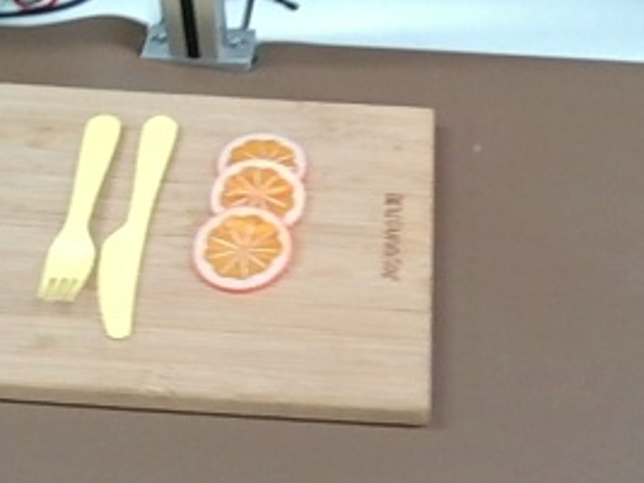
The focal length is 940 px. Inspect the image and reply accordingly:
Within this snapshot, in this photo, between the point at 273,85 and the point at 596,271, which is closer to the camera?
the point at 596,271

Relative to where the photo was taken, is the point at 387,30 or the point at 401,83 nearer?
the point at 401,83

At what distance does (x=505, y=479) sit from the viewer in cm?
46.7

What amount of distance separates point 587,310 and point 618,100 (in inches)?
7.74

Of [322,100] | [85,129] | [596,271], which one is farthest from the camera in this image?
[322,100]

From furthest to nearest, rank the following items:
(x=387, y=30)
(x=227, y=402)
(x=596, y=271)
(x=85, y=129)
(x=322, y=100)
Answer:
(x=387, y=30)
(x=322, y=100)
(x=85, y=129)
(x=596, y=271)
(x=227, y=402)

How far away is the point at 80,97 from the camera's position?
64.3 centimetres

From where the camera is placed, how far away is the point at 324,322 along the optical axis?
515 millimetres

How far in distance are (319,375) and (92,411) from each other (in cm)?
12.1

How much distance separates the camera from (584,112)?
653 mm

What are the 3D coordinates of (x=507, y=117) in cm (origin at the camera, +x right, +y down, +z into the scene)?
(13.0, -8.7, 64.9)

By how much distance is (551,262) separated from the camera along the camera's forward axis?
56.1 centimetres

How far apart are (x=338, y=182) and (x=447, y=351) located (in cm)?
13.2

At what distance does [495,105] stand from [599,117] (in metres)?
0.07

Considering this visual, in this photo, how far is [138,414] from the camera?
49.6cm

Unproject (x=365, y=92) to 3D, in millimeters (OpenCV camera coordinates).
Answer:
(32, -105, 668)

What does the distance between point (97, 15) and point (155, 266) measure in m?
0.26

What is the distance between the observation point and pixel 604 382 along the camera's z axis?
504 mm

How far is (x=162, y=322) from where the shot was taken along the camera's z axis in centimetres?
51.6

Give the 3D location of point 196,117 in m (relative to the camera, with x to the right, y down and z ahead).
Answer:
(-0.082, -0.082, 0.628)

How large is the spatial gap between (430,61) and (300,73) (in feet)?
0.32

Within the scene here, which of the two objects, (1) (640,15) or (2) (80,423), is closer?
(2) (80,423)

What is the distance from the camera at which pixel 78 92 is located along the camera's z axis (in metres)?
0.65
